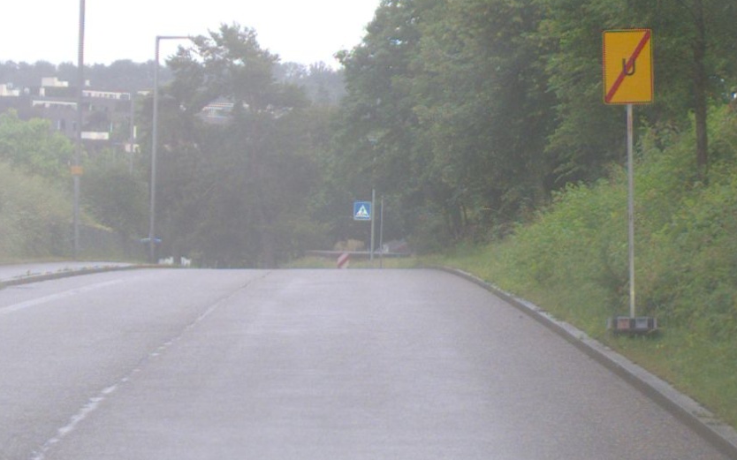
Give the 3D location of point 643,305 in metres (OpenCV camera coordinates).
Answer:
(2.64, 0.71, 29.06)

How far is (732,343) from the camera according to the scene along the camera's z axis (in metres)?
22.6

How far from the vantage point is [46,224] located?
6631 cm

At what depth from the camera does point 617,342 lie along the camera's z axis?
84.8ft

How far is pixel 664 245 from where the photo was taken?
1154 inches

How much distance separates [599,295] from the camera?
3242 cm

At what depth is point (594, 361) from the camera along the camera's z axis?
23527mm

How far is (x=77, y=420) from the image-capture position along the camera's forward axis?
695 inches

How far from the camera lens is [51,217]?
68078 mm

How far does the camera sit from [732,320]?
75.7 ft
